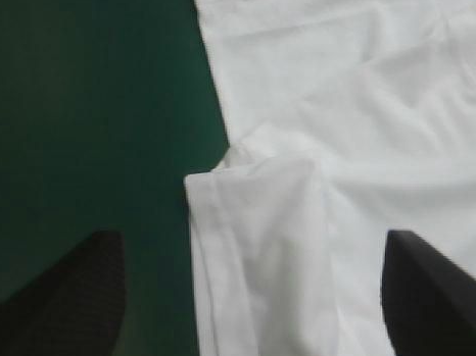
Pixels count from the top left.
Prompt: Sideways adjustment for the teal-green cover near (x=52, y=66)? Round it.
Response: My estimate is 14 centimetres to the left.

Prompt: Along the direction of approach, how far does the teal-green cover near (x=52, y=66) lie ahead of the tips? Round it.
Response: 25 centimetres in the pointing direction.

